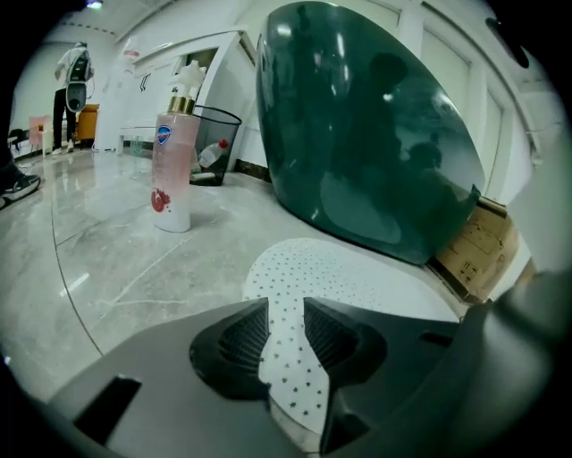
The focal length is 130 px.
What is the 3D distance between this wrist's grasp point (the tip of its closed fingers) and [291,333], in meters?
0.063

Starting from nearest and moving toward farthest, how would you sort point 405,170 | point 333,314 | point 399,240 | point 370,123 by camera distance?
point 333,314 < point 370,123 < point 405,170 < point 399,240

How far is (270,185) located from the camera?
803 millimetres

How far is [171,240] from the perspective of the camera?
0.585 feet

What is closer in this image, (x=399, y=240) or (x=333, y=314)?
(x=333, y=314)

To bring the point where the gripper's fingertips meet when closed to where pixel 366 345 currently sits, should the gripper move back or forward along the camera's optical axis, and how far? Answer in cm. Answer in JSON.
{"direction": "back", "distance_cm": 6.8}

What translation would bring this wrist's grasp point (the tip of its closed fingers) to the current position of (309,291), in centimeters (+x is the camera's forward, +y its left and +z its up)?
(8.6, -2.7, -4.0)

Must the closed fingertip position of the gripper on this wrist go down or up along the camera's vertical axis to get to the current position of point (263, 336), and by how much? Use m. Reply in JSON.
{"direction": "down", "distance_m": 0.041}

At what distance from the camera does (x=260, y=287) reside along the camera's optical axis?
17.1 cm

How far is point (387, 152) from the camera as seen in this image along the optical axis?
26.3 cm

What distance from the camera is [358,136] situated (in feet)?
0.842

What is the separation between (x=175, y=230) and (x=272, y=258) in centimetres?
17.7

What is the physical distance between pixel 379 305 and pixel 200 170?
0.668 m

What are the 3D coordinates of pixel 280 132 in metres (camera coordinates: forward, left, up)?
(0.337, 0.019, 0.280)

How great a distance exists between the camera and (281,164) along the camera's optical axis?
404 millimetres

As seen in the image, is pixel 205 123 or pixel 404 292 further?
pixel 205 123

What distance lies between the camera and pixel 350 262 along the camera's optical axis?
31.7cm

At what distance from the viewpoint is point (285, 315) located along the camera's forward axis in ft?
0.481

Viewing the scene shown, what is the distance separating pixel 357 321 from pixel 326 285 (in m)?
0.167

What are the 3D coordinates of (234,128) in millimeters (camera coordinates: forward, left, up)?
(448, 211, 412)

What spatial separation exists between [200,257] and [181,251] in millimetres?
31

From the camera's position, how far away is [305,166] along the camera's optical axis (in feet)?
1.174

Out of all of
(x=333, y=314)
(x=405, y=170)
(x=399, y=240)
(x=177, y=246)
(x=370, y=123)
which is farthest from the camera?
(x=399, y=240)

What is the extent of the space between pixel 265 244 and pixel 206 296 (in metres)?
0.148

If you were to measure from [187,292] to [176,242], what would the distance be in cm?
9.6

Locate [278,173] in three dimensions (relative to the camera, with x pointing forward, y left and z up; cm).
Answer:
(43.4, 2.9, 19.0)

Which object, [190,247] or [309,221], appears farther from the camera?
[309,221]
